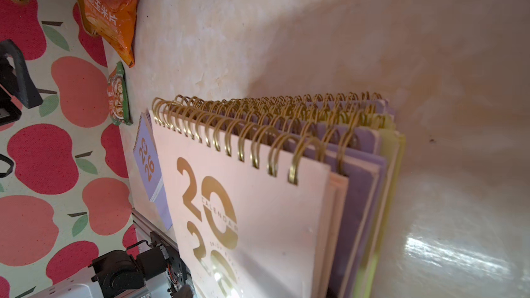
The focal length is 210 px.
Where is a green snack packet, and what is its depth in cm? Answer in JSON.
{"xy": [118, 96], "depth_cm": 54.4}
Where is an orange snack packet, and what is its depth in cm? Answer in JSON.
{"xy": [111, 23], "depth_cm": 39.8}
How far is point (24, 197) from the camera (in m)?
0.58
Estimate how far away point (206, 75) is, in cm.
27.7
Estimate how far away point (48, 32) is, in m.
0.58
